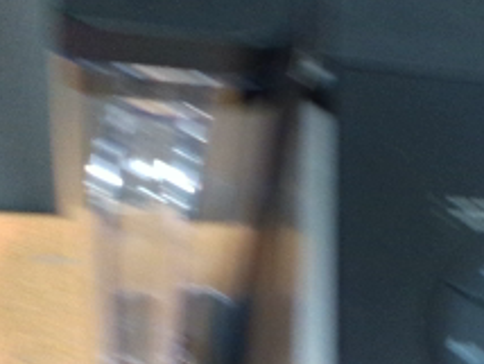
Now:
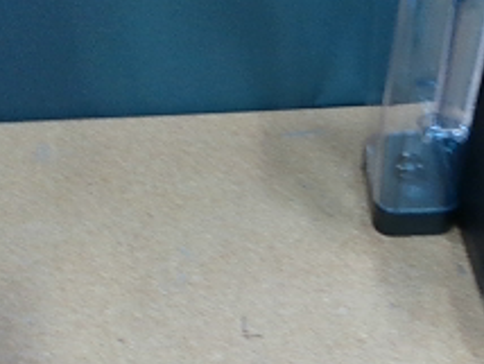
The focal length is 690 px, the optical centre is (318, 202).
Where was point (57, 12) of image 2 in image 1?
out of view
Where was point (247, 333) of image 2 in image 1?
out of view
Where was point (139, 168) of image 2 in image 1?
out of view
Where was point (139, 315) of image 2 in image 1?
out of view
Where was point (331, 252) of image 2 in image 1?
out of view
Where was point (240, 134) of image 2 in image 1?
out of view
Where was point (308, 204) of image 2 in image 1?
out of view
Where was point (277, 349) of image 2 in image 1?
out of view
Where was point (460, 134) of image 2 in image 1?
out of view
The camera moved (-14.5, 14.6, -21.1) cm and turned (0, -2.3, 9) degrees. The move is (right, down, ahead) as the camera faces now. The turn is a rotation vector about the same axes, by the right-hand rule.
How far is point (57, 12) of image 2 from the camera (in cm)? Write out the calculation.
In image 1: out of view, so can't triangulate
Depth by eye ≈ 68.4 cm
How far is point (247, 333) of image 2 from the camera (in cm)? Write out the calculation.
In image 1: out of view, so can't triangulate
Depth by eye ≈ 54.7 cm
